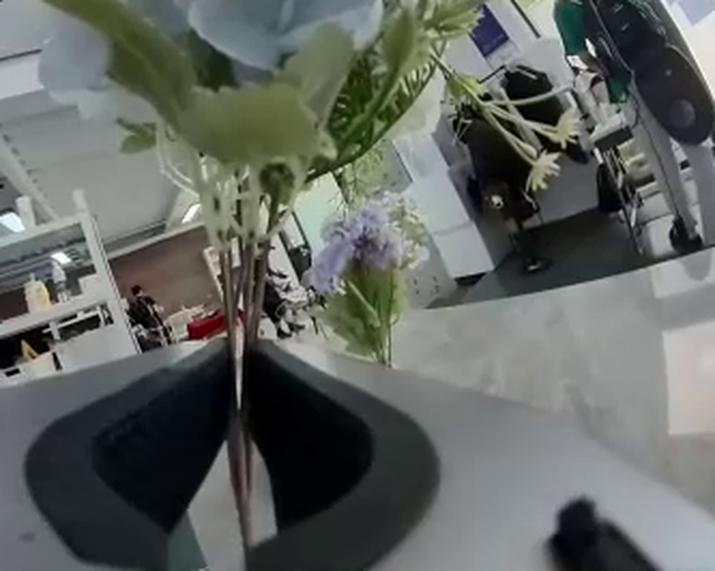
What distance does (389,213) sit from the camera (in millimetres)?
362

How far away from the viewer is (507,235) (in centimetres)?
327.1

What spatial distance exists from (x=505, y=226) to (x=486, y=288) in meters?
0.78

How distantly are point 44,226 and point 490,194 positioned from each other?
2950 mm

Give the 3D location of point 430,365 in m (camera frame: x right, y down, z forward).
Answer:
(0.133, 0.145, 0.634)

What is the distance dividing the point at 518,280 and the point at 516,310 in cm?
221.5

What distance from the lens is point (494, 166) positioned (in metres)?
2.44

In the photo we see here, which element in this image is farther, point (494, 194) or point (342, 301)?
point (494, 194)

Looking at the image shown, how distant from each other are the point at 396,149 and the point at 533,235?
1550mm

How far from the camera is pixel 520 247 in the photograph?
9.954ft

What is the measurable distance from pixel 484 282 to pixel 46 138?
13.194ft

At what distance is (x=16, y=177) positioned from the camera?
1.61m

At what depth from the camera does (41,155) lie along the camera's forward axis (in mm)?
1808

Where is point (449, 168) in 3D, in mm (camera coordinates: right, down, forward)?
(875, -1003, 2925)

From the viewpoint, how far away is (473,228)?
302.4 cm

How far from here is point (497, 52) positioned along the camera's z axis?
249.9 cm

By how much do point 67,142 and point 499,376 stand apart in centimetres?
328.7

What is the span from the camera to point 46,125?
1518 mm

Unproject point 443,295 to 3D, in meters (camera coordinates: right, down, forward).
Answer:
(0.923, 0.118, 3.752)
